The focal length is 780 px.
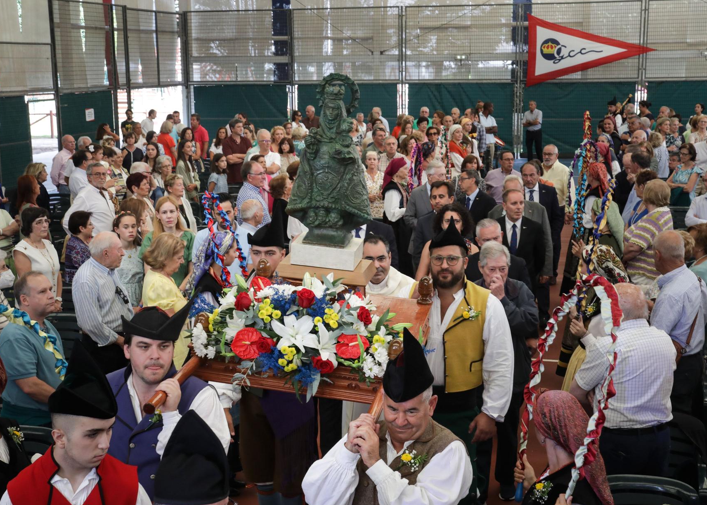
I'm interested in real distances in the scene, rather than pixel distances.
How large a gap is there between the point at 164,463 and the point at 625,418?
2.88m

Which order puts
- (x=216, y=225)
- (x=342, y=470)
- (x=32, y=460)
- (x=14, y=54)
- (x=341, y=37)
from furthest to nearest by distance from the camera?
1. (x=341, y=37)
2. (x=14, y=54)
3. (x=216, y=225)
4. (x=32, y=460)
5. (x=342, y=470)

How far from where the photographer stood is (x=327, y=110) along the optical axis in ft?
14.6

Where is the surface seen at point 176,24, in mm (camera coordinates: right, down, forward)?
(-5016, -6468, 22215)

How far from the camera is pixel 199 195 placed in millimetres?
11920

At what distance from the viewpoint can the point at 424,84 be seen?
2135cm

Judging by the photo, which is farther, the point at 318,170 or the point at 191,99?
the point at 191,99

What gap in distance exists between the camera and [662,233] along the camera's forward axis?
5880 millimetres

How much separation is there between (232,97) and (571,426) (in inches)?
790

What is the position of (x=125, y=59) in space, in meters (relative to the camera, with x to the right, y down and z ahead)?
(-5.36, -4.53, 18.42)

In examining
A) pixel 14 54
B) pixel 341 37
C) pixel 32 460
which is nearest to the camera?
pixel 32 460

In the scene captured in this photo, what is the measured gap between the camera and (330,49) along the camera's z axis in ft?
73.5

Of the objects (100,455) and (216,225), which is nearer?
(100,455)

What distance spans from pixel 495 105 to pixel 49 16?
451 inches

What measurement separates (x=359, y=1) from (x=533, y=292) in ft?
57.3

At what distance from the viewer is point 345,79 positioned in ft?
14.5

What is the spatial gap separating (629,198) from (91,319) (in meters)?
6.12

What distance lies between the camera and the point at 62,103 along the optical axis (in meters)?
16.1

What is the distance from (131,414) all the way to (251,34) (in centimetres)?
2035

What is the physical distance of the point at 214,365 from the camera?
3.91 m

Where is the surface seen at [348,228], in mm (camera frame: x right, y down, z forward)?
(-31, -141, 4614)

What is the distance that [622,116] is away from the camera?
62.0 ft

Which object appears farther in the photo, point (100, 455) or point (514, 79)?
point (514, 79)
